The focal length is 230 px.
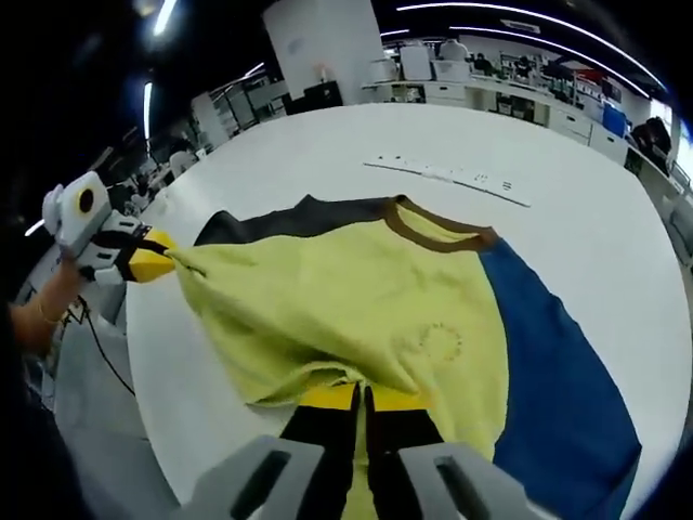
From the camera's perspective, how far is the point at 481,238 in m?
0.221

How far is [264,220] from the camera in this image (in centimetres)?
33.6

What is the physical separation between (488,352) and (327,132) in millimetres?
714

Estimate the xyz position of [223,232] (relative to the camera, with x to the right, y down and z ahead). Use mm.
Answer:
(-227, -79, 336)

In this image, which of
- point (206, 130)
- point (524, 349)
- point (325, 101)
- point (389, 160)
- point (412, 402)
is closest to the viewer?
point (412, 402)

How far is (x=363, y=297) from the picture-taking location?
20.1 centimetres

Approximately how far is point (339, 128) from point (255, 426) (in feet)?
2.489

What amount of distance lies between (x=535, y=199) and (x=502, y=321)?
22.5cm

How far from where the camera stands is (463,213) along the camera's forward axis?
25.7 centimetres

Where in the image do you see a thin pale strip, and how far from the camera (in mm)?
(449, 173), 319 mm

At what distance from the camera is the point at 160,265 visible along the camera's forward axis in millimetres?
142

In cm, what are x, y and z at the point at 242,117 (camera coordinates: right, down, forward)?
(-274.2, -384.4, 392.9)

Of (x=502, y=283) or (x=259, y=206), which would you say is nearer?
(x=502, y=283)

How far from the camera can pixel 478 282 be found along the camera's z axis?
0.191 metres

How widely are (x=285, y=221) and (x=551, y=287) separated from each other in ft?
1.143

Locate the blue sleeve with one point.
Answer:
(552, 358)

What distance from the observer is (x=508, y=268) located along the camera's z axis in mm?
193

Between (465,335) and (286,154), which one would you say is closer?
(465,335)

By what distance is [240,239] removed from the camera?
0.310 m
